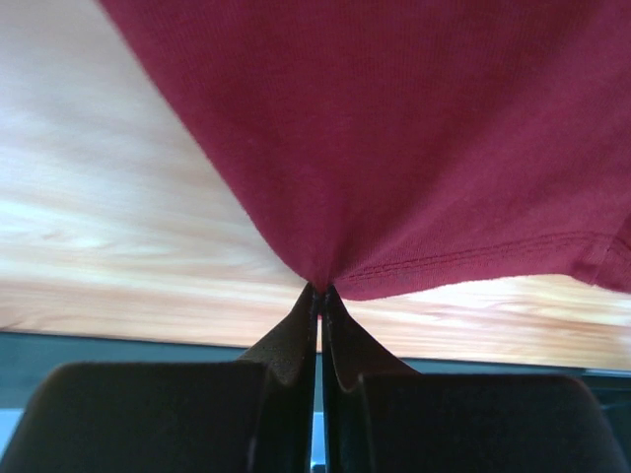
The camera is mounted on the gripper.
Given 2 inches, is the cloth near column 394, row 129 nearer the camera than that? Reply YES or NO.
NO
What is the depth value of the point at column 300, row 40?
~2.9 inches
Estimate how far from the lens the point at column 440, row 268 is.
~5.8 inches
